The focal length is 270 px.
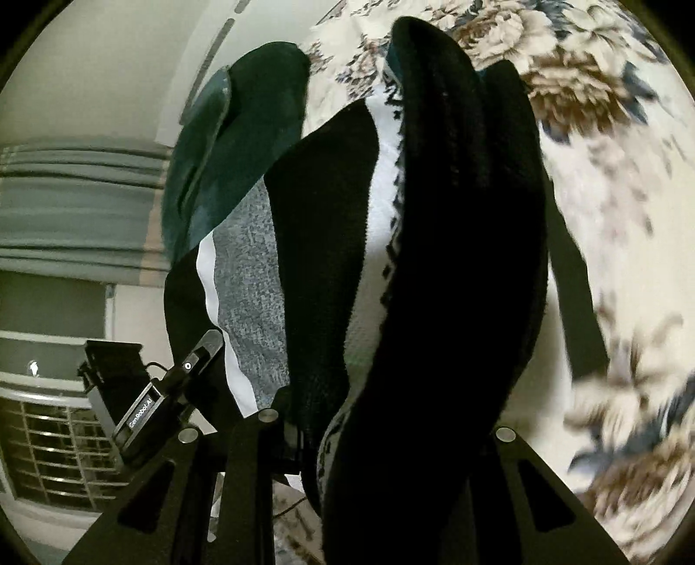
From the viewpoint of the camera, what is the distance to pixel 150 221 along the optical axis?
1.149 metres

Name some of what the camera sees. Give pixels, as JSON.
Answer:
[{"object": "barred window", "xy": [52, 443]}]

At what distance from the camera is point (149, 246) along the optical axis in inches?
44.50
